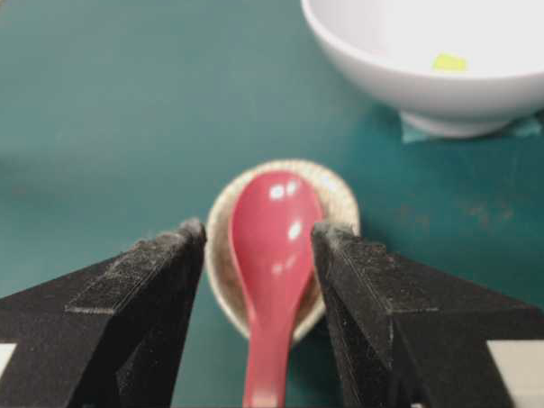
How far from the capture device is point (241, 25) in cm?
41.1

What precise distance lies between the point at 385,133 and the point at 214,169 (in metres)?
0.09

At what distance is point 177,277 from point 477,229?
0.18 m

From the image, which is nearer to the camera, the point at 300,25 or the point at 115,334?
the point at 115,334

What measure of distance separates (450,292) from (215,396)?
0.506 feet

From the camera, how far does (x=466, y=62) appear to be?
0.993ft

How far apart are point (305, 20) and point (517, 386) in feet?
1.19

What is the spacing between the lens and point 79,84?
0.39 m

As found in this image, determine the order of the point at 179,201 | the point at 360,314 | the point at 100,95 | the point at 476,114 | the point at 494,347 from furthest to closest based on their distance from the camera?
the point at 100,95 > the point at 179,201 > the point at 476,114 > the point at 360,314 > the point at 494,347

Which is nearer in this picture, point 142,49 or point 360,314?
point 360,314

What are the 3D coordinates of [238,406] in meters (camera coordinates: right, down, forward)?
(-0.013, 0.078, 0.224)

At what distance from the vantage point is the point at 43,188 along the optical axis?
0.32 m

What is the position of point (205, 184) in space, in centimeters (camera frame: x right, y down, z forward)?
(-3.5, -1.0, 30.9)

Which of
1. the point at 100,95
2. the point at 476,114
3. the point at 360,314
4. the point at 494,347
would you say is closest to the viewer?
the point at 494,347

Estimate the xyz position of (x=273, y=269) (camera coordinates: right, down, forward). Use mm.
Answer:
(1, 27, 238)

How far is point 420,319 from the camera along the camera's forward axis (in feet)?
0.27

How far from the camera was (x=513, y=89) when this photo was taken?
0.756 ft

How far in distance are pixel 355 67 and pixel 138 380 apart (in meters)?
0.18

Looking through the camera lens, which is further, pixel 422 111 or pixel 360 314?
pixel 422 111

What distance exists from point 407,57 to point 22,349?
288mm

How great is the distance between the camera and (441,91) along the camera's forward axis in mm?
236

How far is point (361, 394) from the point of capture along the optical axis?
114 mm

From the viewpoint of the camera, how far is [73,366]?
0.08m
